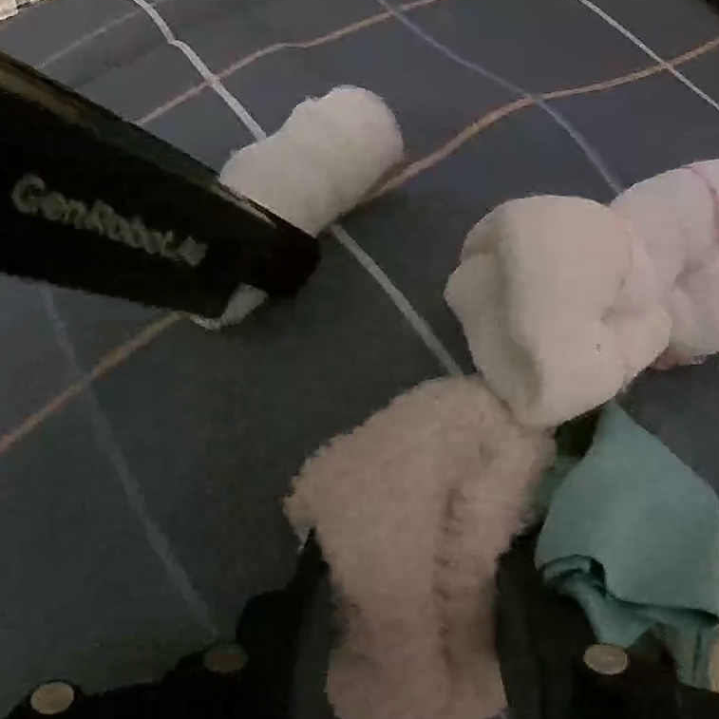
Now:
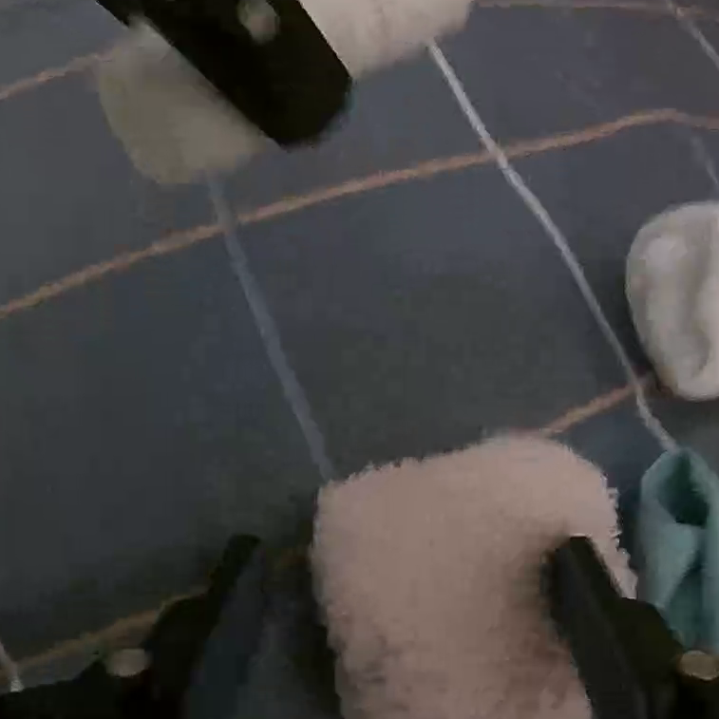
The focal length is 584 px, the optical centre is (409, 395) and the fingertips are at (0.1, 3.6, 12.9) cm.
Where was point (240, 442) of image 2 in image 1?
[124, 588]
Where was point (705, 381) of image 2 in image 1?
[545, 409]
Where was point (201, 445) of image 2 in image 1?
[96, 596]
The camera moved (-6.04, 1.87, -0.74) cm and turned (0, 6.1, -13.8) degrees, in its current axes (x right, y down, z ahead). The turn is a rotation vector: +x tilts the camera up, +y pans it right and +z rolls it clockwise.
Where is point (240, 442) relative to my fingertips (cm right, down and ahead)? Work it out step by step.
Match in image 1: (124, 588)
Lens distortion: too large to triangulate
Depth ≈ 13.6 cm
Right of the camera ≈ -4.1 cm
Down from the camera ≈ 1.1 cm
From the fingertips = (right, down, depth) − fingertips = (-4.1, 1.1, 13.6) − (0.1, 3.6, 12.9) = (-4.2, -2.5, 0.7) cm
Between the fingers? no
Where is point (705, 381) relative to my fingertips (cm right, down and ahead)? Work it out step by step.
Match in image 1: (545, 409)
Lens distortion: too large to triangulate
Depth ≈ 13.2 cm
Right of the camera ≈ 7.3 cm
Down from the camera ≈ -0.4 cm
From the fingertips = (right, down, depth) − fingertips = (7.3, -0.4, 13.2) − (0.1, 3.6, 12.9) = (7.2, -4.0, 0.3) cm
Between the fingers? no
